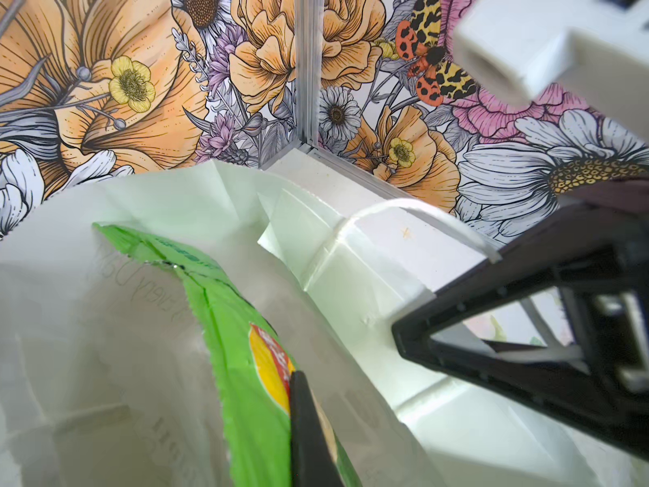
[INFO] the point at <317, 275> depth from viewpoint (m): 0.140
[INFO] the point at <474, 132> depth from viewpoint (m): 0.486
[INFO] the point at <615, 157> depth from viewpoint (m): 0.410
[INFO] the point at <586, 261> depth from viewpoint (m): 0.085
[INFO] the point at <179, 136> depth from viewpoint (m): 0.419
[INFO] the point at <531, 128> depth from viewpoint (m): 0.439
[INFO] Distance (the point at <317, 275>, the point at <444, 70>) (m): 0.454
